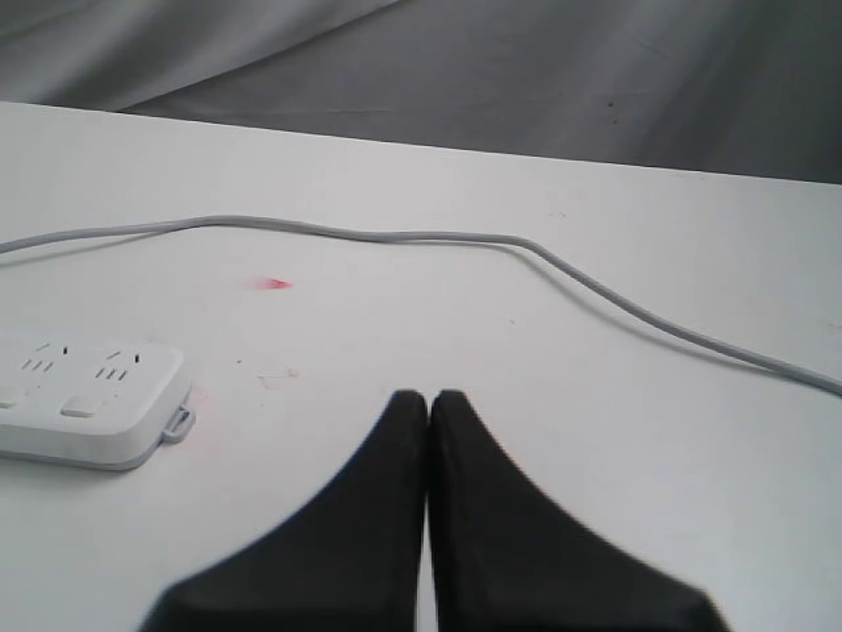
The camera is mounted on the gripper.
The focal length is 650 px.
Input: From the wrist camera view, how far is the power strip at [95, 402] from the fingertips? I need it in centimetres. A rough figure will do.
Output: roughly 27 centimetres
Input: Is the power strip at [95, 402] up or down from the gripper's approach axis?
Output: down
